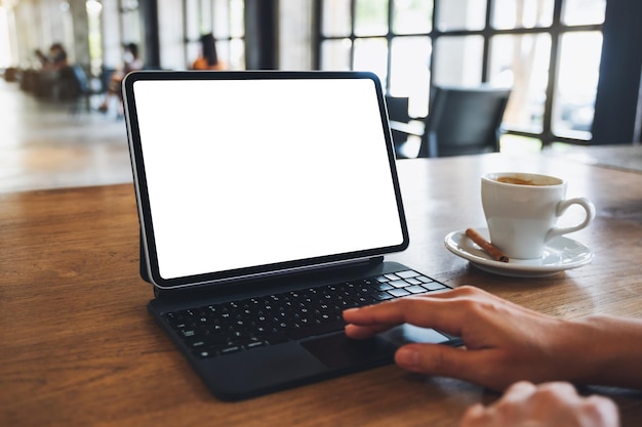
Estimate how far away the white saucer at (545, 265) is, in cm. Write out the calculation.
Endpoints: (444, 246), (593, 255)
True size ≈ 16.9 cm
Apparent size = √((593 - 444)² + (255 - 246)²) = 149 px
Focal length ≈ 610 px
Distance = focal length × true size / apparent size = 610 × 16.9 / 149 = 69.2 cm
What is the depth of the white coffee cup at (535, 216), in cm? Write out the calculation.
Endpoints: (483, 213), (595, 213)
True size ≈ 12.5 cm
Apparent size = 595 - 483 = 112 px
Distance = focal length × true size / apparent size = 610 × 12.5 / 112 = 68.1 cm
